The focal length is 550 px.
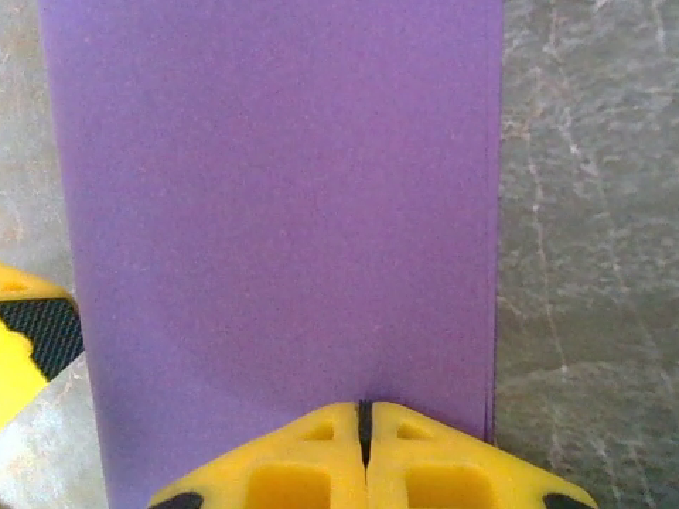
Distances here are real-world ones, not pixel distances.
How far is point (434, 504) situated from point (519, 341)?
0.080 feet

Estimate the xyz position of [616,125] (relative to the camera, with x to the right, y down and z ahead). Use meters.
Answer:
(0.031, -0.015, 0.060)

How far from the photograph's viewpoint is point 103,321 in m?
0.143

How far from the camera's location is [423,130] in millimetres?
76

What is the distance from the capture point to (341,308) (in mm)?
92

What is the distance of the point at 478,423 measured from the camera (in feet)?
0.264

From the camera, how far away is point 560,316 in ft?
0.225

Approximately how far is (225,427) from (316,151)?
0.064 m

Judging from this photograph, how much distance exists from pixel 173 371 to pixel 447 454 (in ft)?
0.244

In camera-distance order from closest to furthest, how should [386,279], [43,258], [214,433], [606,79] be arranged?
[606,79], [386,279], [214,433], [43,258]

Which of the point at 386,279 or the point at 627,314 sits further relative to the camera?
the point at 386,279

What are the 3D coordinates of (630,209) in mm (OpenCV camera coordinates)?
(33, -5, 60)

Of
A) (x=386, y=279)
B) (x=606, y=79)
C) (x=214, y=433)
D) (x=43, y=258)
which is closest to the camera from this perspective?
(x=606, y=79)

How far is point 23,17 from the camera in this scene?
0.645 ft

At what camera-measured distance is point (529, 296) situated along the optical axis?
0.071 metres

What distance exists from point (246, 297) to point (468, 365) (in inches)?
1.79

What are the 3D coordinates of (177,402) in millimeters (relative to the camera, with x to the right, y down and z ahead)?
(-37, 33, 130)

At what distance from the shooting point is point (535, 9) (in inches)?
2.51

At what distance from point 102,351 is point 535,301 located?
0.382 ft

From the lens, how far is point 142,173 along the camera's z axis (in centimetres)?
11.9

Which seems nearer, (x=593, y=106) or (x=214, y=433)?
(x=593, y=106)

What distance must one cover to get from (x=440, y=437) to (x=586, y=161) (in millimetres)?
42

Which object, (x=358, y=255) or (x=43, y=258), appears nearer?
(x=358, y=255)
